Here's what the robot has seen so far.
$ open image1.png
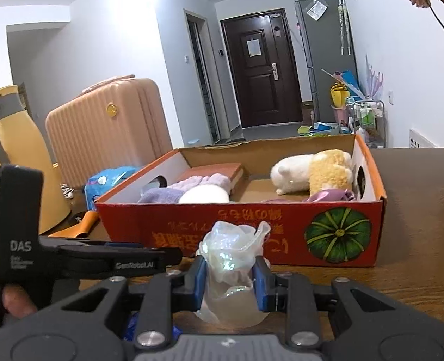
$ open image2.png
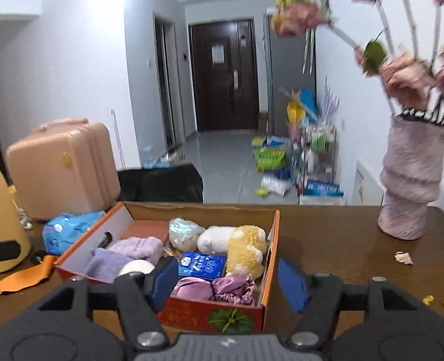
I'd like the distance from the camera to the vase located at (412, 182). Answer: 1.2ft
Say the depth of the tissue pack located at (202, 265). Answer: 1.3ft
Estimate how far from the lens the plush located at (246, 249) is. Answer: 1.3ft
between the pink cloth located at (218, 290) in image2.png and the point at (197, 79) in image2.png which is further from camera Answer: the point at (197, 79) in image2.png
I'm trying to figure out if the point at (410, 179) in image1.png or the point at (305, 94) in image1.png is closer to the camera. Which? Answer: the point at (410, 179) in image1.png
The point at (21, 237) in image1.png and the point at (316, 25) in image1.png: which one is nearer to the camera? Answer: the point at (21, 237) in image1.png
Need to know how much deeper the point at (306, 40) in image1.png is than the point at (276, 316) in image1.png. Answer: 7.6ft
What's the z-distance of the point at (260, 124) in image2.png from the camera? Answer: 15.1ft
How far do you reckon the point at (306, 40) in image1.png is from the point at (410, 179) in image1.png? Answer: 8.9ft
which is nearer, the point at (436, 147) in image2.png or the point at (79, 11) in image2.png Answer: the point at (436, 147) in image2.png
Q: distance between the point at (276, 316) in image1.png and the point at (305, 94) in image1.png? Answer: 15.3ft
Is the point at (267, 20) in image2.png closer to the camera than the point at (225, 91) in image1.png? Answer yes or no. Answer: yes
